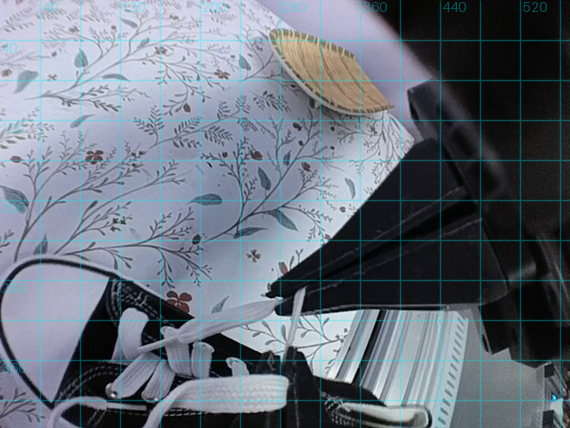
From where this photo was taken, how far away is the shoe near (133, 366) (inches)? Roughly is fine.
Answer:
4 inches.
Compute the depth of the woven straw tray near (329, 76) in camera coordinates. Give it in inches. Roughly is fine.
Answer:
17 inches.
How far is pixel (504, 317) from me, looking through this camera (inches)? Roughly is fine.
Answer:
3 inches.
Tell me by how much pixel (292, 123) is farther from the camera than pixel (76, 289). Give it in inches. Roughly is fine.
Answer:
7 inches.
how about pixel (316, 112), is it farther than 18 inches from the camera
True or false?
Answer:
False.
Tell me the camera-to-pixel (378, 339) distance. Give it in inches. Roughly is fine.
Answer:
10 inches.
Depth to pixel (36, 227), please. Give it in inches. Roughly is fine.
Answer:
6 inches.
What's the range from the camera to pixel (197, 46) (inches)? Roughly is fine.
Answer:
13 inches.
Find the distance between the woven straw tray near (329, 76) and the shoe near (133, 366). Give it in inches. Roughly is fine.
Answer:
17 inches.
